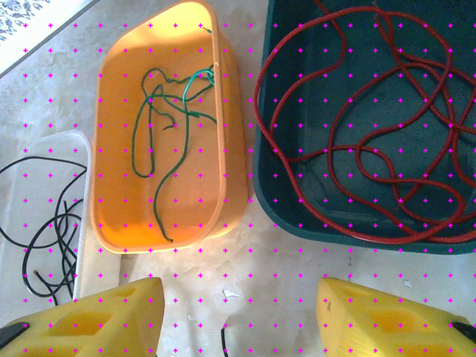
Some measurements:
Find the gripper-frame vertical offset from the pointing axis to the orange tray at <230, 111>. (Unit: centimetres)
up 1.4 centimetres

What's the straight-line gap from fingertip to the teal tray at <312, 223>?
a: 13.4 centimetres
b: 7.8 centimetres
a

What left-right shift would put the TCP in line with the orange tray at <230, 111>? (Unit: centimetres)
left 0.6 centimetres

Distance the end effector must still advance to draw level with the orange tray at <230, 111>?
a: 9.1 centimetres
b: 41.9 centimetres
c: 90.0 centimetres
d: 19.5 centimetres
d

